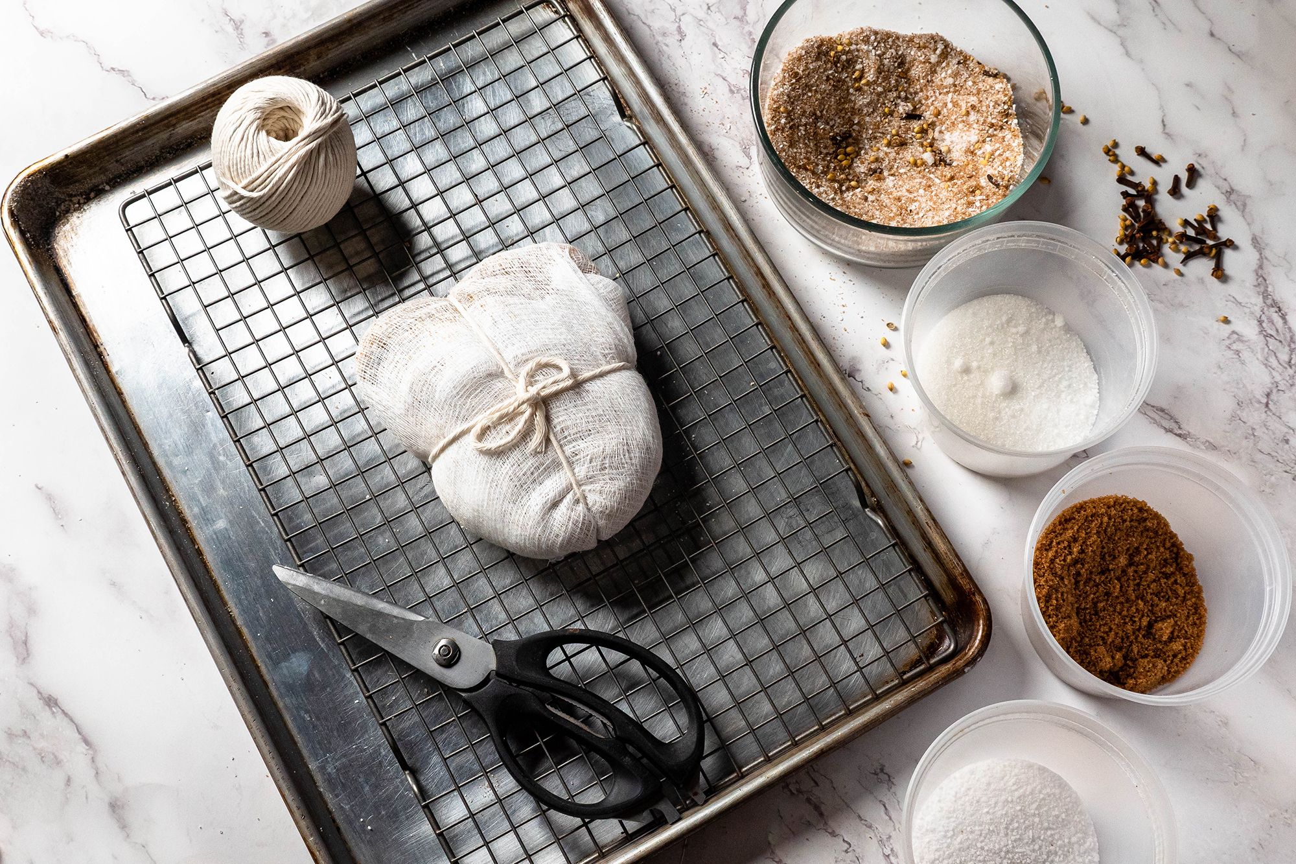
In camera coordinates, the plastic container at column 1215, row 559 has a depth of 53 cm.
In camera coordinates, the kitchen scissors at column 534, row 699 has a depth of 49 cm.
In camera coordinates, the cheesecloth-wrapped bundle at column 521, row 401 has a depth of 48 cm.
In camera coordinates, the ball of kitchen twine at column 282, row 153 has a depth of 50 cm.
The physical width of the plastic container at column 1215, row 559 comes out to 12 cm.
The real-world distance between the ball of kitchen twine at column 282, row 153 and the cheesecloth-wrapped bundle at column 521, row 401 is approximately 15 cm.
